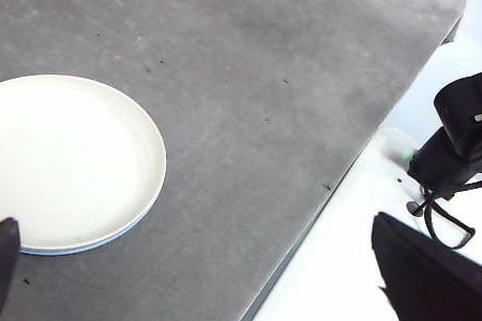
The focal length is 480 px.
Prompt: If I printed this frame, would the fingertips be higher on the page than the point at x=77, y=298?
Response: yep

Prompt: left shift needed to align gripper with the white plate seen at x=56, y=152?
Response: yep

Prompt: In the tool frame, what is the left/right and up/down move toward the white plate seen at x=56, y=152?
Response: left: 0.142 metres / down: 0.132 metres

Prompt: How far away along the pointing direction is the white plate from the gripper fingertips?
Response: roughly 0.327 metres

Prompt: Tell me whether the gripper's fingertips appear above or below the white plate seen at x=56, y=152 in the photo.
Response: below

